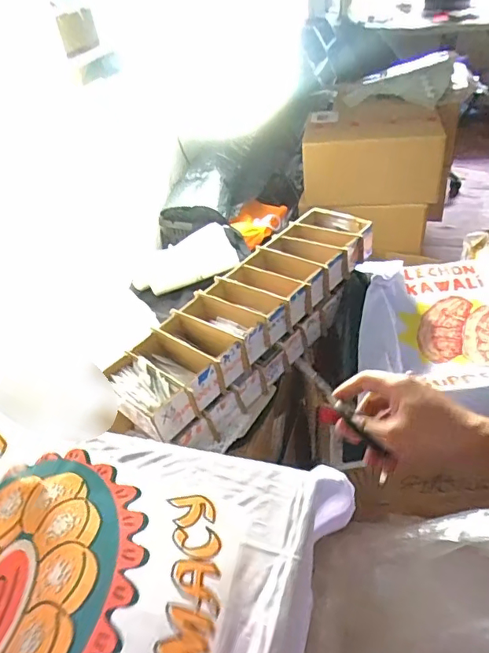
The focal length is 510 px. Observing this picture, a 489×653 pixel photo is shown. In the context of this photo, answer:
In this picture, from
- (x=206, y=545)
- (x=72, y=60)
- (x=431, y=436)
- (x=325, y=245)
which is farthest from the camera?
(x=72, y=60)

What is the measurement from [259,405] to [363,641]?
46.6cm

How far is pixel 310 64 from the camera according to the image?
261.5cm

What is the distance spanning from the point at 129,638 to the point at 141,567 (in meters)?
0.06

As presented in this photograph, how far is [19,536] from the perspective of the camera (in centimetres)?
46.9

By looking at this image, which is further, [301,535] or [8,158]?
[8,158]

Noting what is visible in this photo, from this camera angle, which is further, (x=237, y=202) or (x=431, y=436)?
(x=237, y=202)

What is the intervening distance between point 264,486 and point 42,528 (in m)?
0.22

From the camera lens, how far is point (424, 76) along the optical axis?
1716mm

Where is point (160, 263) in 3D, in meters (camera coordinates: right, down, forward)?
(-0.237, -0.177, 1.429)

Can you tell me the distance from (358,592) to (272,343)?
495 mm

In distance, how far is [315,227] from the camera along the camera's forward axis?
106.5 centimetres

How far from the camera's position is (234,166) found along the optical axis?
1598 mm

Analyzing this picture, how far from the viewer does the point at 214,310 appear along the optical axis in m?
0.95

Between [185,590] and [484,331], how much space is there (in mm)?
828

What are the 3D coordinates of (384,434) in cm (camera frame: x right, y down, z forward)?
(12.4, 9.5, 44.5)

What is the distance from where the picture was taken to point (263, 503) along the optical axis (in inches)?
20.63

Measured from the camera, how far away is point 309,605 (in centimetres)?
51.4

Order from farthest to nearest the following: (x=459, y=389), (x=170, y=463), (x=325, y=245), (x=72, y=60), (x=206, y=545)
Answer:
(x=72, y=60) > (x=325, y=245) > (x=459, y=389) > (x=170, y=463) > (x=206, y=545)

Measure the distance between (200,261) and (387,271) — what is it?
521 millimetres

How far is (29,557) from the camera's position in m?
0.45

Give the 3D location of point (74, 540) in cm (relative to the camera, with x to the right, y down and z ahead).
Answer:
(-15.4, 19.4, 45.7)

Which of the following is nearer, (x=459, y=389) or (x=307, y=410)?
(x=459, y=389)
